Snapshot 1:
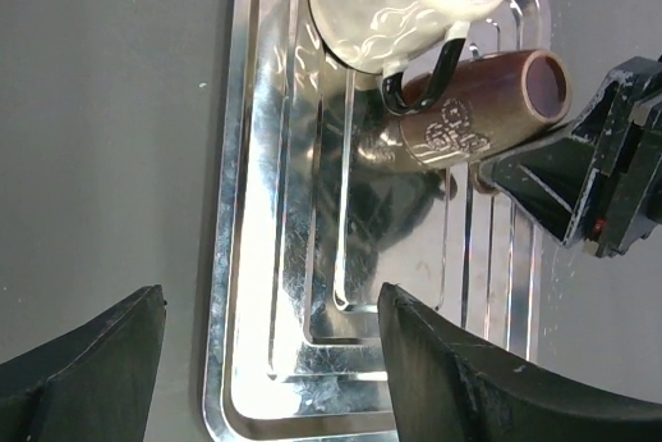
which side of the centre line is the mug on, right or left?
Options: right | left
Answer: right
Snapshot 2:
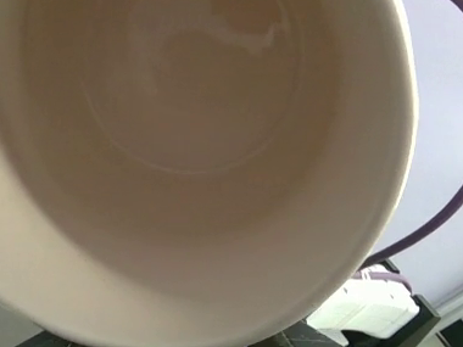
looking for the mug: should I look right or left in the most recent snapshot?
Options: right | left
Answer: left
